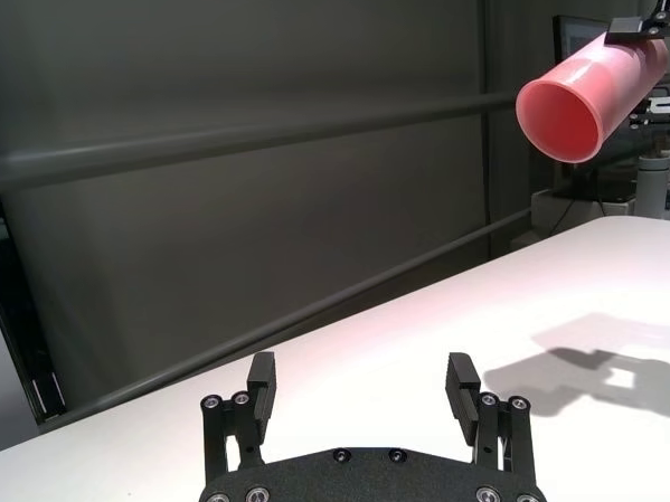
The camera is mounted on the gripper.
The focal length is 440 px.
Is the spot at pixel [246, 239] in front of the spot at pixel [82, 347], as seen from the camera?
no
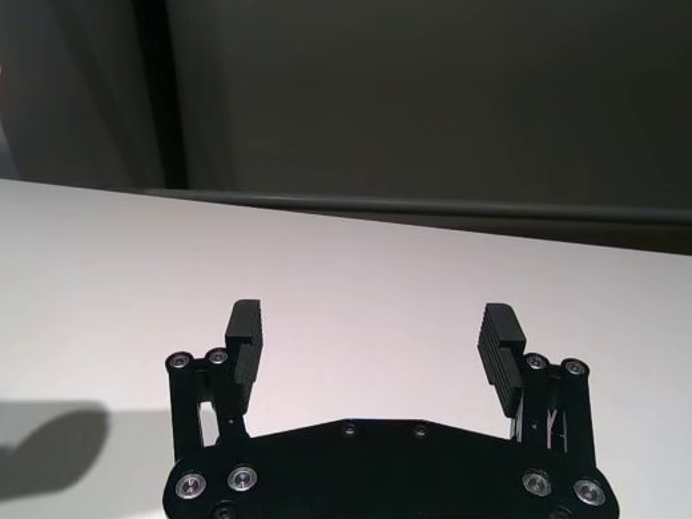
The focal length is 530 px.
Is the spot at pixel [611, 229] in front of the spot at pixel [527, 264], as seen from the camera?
no
